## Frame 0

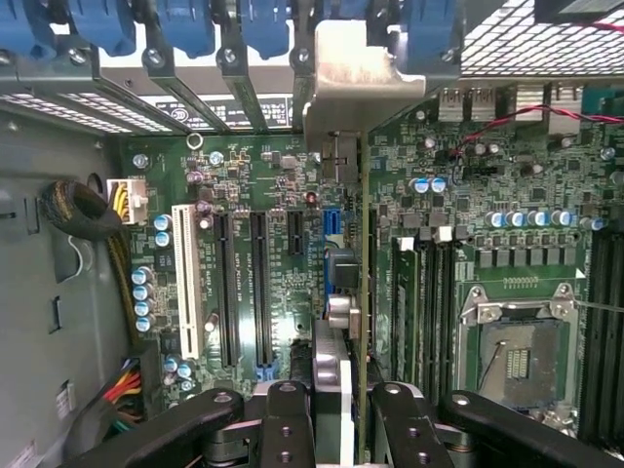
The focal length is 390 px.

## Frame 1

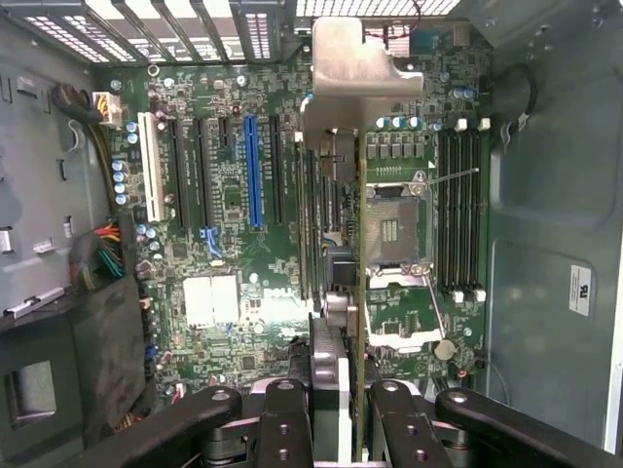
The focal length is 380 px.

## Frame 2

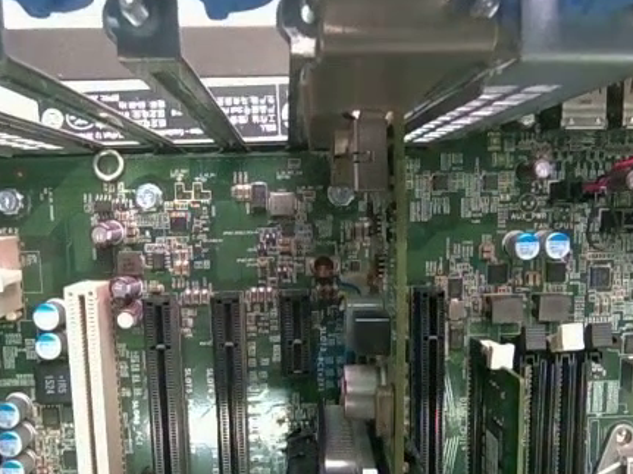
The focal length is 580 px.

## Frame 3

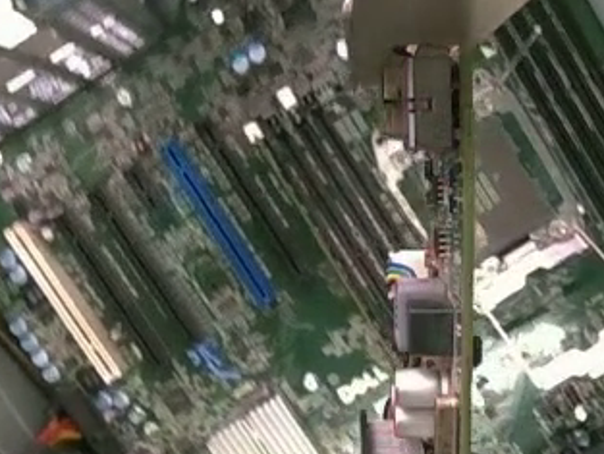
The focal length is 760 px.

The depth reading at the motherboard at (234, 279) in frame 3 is fifteen inches.
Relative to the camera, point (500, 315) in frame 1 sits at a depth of thirteen inches.
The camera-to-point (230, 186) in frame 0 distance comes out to nine inches.
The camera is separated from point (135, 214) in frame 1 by twelve inches.
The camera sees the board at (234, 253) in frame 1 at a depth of thirteen inches.
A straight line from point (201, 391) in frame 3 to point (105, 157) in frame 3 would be five inches long.
